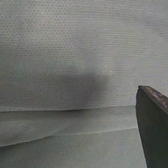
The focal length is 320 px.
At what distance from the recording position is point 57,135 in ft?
0.609

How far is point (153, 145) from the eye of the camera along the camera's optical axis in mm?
127

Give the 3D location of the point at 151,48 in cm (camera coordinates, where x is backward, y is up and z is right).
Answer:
(-19.1, 2.1, 4.0)

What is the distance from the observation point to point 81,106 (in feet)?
0.601

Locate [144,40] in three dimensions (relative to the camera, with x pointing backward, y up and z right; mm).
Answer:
(-186, 26, 34)

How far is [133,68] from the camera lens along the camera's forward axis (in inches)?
7.49

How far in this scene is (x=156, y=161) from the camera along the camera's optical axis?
124 millimetres

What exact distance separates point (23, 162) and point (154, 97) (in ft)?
0.302

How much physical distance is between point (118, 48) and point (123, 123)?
51mm

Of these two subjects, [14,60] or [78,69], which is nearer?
[14,60]

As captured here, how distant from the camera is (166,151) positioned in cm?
11.2

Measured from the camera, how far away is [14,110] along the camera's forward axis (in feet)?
0.538

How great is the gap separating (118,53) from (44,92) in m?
0.047

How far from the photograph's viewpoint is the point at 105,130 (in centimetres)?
19.8

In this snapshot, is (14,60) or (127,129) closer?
(14,60)

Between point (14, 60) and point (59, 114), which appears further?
point (59, 114)

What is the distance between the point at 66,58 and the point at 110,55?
0.091ft
